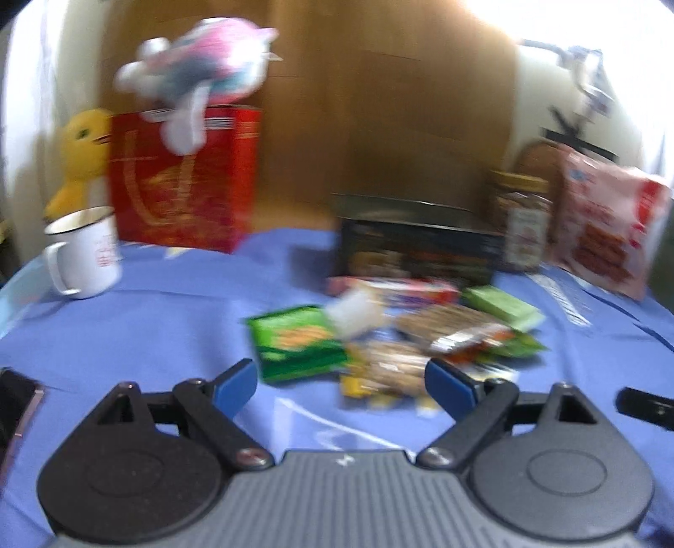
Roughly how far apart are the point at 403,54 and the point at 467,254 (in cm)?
31.3

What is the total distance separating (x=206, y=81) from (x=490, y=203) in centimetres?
43.9

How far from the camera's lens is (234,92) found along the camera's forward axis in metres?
0.322

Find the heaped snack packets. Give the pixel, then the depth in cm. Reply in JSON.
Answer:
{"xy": [437, 327], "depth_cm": 24.6}

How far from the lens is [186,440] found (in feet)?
0.198

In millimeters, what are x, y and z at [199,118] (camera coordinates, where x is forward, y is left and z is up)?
(315, 181, 211)

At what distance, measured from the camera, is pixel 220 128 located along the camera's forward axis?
32.5 cm

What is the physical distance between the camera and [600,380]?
223 mm

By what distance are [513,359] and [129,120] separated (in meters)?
0.544

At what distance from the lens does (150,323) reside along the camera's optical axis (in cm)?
24.3

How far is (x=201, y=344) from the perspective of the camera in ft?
0.762

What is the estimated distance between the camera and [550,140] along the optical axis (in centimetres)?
42.6

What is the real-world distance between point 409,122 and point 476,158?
0.124m

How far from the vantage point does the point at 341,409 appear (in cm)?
19.8

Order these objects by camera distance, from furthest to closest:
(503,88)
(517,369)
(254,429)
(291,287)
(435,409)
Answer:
(503,88) → (291,287) → (517,369) → (435,409) → (254,429)

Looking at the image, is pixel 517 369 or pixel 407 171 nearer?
pixel 517 369

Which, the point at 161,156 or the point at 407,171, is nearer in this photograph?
the point at 161,156

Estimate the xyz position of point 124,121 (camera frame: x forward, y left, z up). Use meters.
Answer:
(0.309, 0.309, 0.235)
